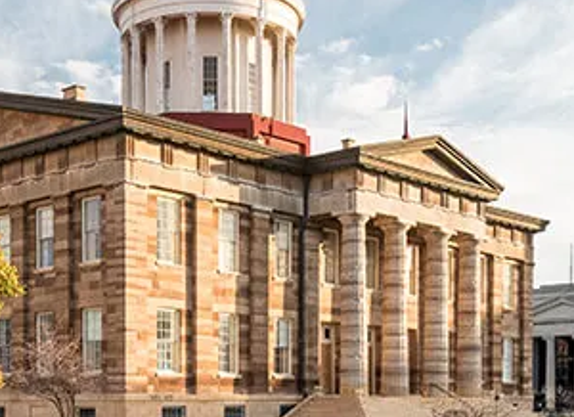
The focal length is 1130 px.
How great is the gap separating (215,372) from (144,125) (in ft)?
35.0

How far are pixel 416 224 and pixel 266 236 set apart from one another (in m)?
8.18

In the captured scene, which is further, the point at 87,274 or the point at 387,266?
the point at 387,266

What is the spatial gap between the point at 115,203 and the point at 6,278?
2419cm

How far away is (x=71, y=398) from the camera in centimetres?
3208

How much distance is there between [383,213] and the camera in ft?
168

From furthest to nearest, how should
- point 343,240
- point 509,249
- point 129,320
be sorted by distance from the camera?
point 509,249 > point 343,240 > point 129,320

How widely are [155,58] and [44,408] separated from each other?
2010cm

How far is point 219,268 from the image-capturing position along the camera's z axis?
47.2 meters

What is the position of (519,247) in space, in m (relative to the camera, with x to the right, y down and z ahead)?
(13.58, 2.27, 68.41)

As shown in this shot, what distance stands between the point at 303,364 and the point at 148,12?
19.8 meters

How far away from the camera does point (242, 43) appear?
5813 centimetres

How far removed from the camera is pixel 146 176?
1715 inches

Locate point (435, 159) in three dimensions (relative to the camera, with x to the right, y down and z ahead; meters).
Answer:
(7.11, -2.38, 55.60)

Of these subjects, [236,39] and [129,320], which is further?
[236,39]

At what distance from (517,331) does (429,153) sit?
56.6 ft

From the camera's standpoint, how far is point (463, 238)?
5760 cm

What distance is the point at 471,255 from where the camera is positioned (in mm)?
57921

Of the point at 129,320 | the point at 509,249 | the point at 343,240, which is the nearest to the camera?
the point at 129,320

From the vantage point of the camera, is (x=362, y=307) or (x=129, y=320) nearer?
(x=129, y=320)

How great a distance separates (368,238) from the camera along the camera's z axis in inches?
2139

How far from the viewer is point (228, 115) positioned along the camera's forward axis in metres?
54.8

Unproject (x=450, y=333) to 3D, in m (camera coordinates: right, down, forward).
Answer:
(8.27, 6.37, 59.13)
